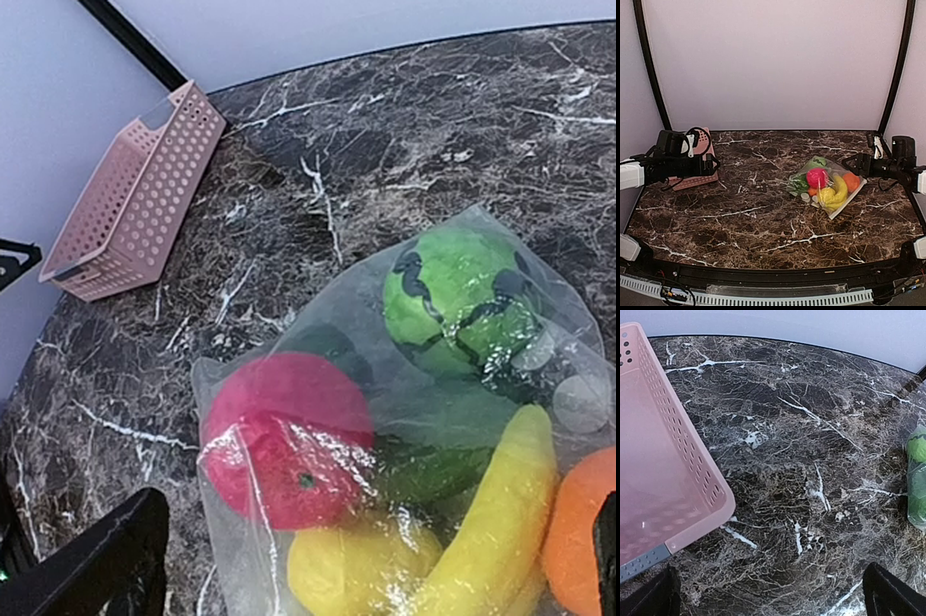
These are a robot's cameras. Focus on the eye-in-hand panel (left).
- the banana at [490, 521] left-right offset from the jaws: 4.0 cm right
- TCP advance needed to reach the pink-red ball at [286, 440]: 6.7 cm
- the green ball at [455, 294] lateral offset from jaws: 3.2 cm right
- the pink-red ball at [286, 440] horizontal side vs hand: left
- the green ball at [455, 294] forward offset from the gripper tips along the gripper's axis: 13.1 cm
